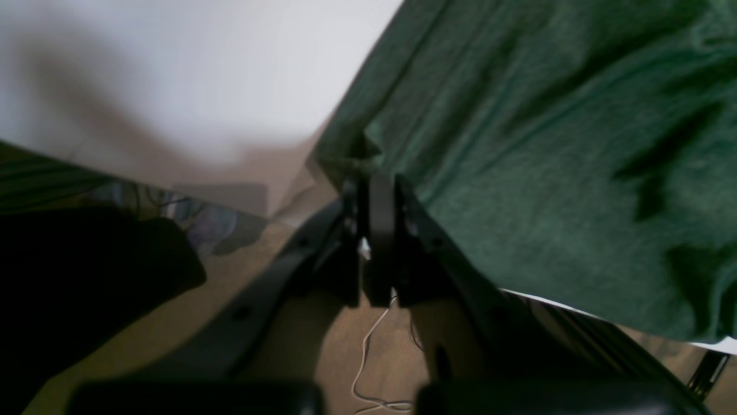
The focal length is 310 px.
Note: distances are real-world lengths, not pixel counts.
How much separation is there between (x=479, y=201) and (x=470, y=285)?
81 millimetres

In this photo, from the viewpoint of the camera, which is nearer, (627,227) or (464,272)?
(464,272)

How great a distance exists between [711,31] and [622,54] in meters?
0.045

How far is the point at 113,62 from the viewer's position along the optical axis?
14.4 centimetres

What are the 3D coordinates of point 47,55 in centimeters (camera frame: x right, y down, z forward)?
(-15.6, -7.4, 14.5)

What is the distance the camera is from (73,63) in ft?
0.477

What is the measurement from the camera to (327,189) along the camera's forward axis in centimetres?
15.0

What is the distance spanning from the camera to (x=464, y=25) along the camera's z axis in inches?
5.14

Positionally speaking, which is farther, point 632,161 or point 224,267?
point 224,267

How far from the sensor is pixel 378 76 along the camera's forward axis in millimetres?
134

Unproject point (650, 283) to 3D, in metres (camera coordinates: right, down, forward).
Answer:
(0.159, 0.042, 0.178)

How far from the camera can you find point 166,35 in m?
0.139

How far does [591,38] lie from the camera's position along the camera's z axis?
132 millimetres

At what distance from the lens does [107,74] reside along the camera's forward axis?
0.145 metres

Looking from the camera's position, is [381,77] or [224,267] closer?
[381,77]

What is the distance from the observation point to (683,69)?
137mm

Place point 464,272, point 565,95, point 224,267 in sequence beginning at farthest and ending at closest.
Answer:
point 224,267, point 565,95, point 464,272

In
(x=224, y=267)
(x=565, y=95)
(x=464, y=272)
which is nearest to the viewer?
(x=464, y=272)

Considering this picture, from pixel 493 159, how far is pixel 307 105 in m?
0.086

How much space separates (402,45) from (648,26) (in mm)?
111

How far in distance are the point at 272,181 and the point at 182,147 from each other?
4.6 cm

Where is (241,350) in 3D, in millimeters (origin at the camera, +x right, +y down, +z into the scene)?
(-23, 24, 53)

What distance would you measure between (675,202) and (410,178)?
0.440ft
